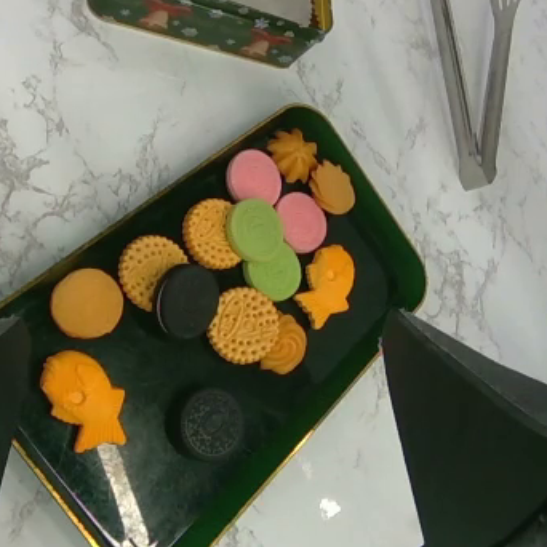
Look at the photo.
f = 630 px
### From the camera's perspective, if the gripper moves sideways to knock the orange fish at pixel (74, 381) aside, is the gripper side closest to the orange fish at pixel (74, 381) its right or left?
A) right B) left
B)

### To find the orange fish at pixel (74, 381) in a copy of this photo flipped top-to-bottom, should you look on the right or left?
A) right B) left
B)

